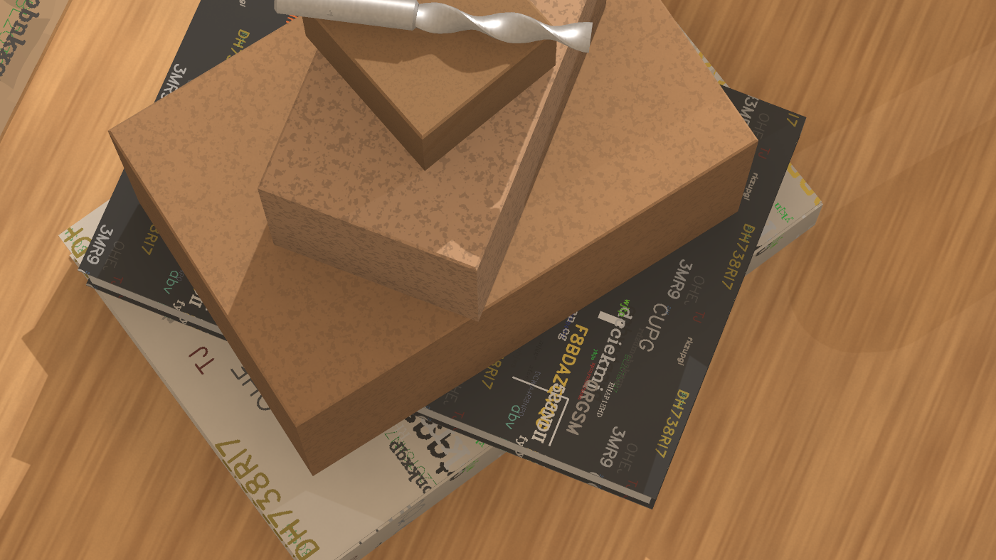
Give me the depth of the spot at pixel (x=966, y=192). I need it in mm. Format: JSON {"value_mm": 1144}
What is the direct line distance between the spot at pixel (x=222, y=80) and the spot at pixel (x=506, y=345) (mm)? Format: JSON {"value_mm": 147}
In three-dimensional space, how far apart are the spot at pixel (x=420, y=0) and the spot at pixel (x=966, y=192) (mm)? Format: JSON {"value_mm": 328}
Estimate depth: the spot at pixel (x=677, y=340). I need it in mm. Format: JSON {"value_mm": 1073}
